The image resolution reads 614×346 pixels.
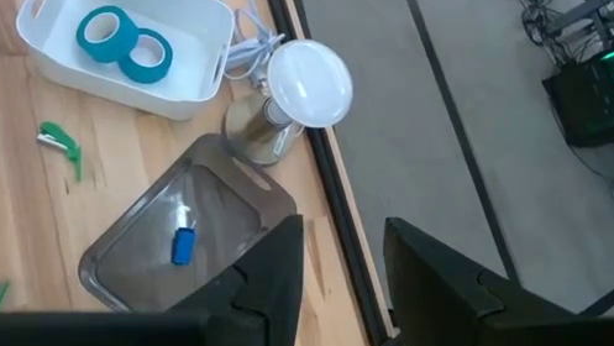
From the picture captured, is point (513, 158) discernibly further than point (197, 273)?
Yes

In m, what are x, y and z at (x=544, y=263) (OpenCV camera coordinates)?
(1.269, 0.485, 2.139)

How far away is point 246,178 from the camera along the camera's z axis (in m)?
0.495

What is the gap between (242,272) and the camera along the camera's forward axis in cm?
7.2

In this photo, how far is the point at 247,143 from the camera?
0.518m

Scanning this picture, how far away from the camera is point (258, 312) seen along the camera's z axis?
0.194ft

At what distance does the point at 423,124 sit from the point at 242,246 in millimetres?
1685

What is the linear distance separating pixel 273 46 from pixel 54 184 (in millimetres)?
322

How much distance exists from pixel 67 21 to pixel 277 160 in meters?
0.297

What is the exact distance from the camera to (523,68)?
2597mm

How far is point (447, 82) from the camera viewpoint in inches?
86.59

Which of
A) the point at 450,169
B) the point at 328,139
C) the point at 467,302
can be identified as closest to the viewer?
the point at 467,302

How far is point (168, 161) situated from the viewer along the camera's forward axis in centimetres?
48.4

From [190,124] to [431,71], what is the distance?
191.0cm

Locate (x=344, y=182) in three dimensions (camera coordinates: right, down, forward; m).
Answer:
(0.053, 0.013, 0.576)

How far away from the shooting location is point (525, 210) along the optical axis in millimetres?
2193

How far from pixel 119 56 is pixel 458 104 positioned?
80.51 inches

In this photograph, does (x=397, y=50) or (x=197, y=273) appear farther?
(x=397, y=50)

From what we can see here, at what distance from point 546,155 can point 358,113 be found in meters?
1.385

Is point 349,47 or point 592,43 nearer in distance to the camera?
point 349,47

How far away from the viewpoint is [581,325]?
41mm

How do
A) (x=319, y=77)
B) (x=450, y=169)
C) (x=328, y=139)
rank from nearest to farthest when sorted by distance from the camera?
(x=319, y=77) < (x=328, y=139) < (x=450, y=169)

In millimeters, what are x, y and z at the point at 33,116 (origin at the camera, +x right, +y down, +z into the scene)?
(-294, -61, 428)
